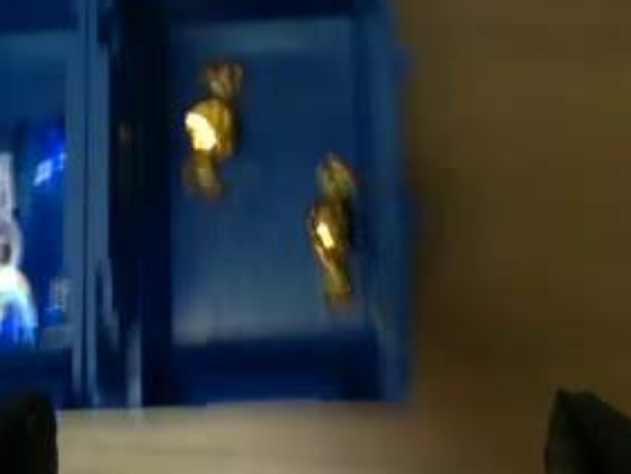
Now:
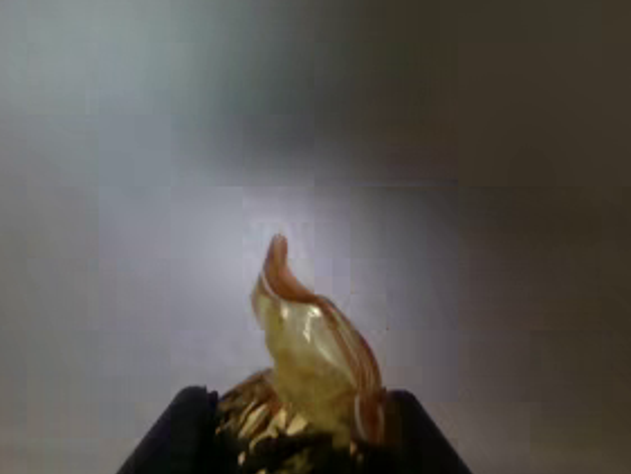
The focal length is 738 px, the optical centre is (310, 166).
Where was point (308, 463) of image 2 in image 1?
moved
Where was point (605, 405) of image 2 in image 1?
out of view
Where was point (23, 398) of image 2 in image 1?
out of view
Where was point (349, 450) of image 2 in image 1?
on the gripper
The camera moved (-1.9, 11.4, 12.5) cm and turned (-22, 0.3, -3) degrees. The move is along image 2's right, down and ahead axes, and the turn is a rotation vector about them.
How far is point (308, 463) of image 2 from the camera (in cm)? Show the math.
Same point in image 1: it moved, so can't triangulate
Depth ≈ 8.4 cm
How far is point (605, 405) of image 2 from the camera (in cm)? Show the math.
Same point in image 1: out of view, so can't triangulate
Depth ≈ 22.5 cm
